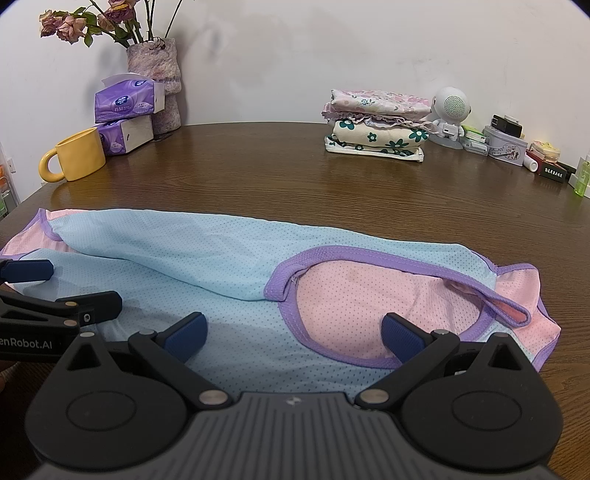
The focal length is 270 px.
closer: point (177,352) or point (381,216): point (177,352)
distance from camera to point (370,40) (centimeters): 45.4
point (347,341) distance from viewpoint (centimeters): 14.8
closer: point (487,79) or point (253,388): point (253,388)
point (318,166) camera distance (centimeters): 35.9
